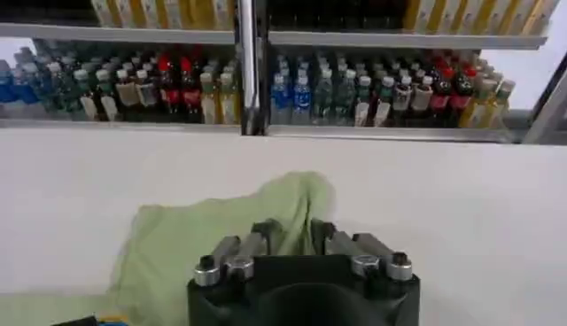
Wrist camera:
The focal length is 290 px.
### What's the range from the camera to the spot at (x=159, y=50) (cm)? A rough figure will do. Don't use digits.
Ninety-seven centimetres

### What's the range from the camera to the spot at (x=490, y=86) (cm)? A rough figure will do. Don't use digits.
Ninety-four centimetres

### What's the range from the camera to the spot at (x=65, y=46) (cm)? A rough figure will do. Don't use digits.
Ninety-eight centimetres

### What's the range from the camera to the spot at (x=113, y=57) (cm)? A rough figure will do. Don't use digits.
Ninety-five centimetres

### What's the range from the camera to the spot at (x=174, y=51) (cm)? A rough figure will do. Don't use digits.
Ninety-six centimetres

### What's the range from the camera to the spot at (x=444, y=77) (cm)? A rough figure will do. Don't use digits.
Ninety-three centimetres

### Compute the norm of the vector from the spot at (x=159, y=50) to the spot at (x=490, y=86). Report lengths in cm. A rough figure will do. Don't use digits.
One hundred nine centimetres

